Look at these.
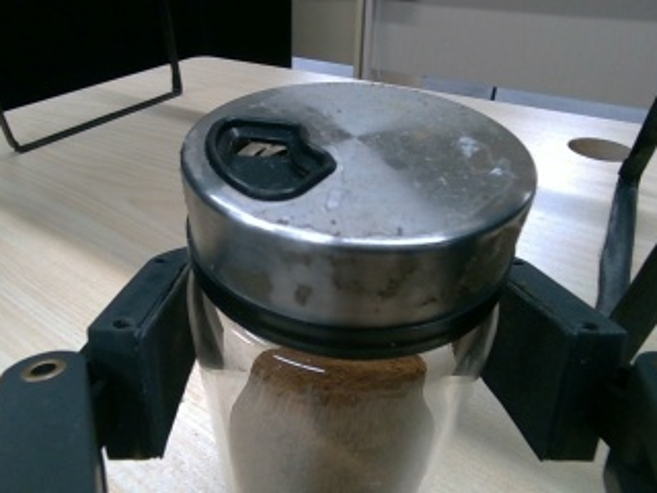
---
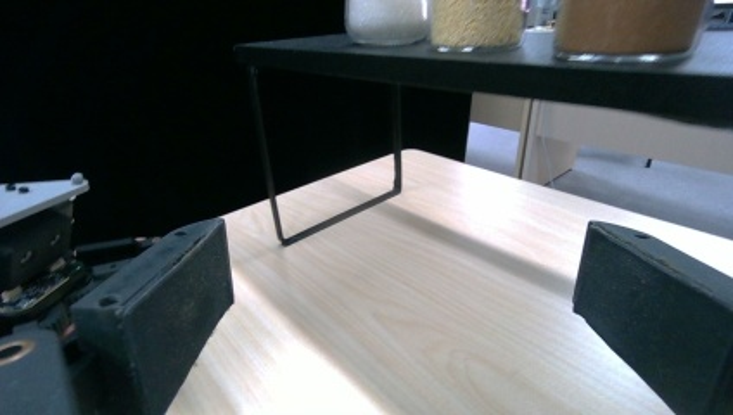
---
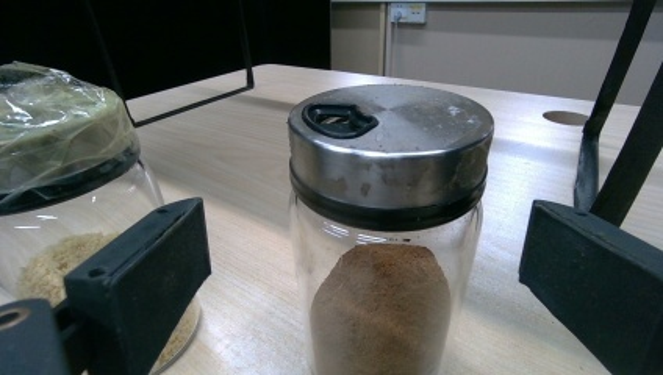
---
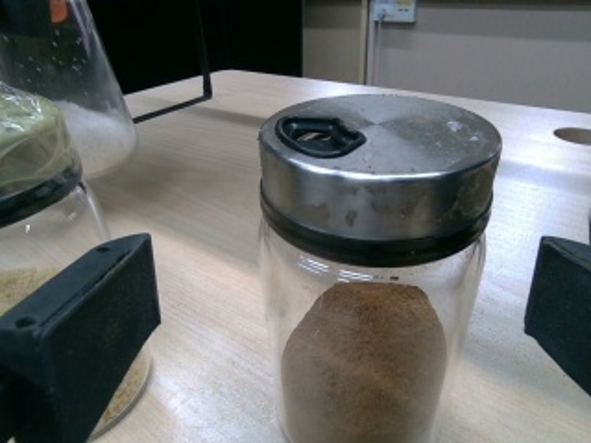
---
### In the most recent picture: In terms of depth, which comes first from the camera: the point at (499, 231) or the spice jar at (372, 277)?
spice jar at (372, 277)

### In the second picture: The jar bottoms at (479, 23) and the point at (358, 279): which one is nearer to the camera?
jar bottoms at (479, 23)

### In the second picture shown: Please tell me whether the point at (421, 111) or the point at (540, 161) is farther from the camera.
point at (540, 161)

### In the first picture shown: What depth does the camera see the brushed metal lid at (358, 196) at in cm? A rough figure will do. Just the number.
5

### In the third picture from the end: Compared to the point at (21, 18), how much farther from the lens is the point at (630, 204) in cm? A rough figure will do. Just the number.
89

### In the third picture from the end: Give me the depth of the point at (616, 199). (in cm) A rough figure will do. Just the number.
182

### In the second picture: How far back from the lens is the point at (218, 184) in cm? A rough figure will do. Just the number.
129

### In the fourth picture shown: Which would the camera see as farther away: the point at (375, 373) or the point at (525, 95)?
point at (525, 95)

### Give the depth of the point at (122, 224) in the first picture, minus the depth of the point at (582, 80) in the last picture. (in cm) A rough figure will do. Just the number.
-102

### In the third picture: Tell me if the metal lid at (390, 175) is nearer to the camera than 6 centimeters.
no

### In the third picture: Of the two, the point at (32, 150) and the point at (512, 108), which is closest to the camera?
point at (32, 150)

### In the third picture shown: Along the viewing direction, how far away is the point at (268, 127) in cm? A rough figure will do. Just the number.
39

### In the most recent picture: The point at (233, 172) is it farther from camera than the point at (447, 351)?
yes

